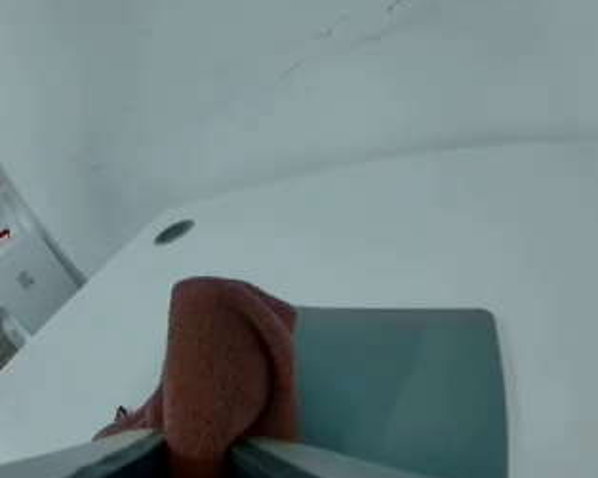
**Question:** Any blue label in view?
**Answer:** nope

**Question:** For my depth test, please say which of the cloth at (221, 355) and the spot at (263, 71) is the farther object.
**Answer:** It's the spot at (263, 71).

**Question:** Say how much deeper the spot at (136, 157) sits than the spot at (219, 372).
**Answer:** Something like 0.430 metres.

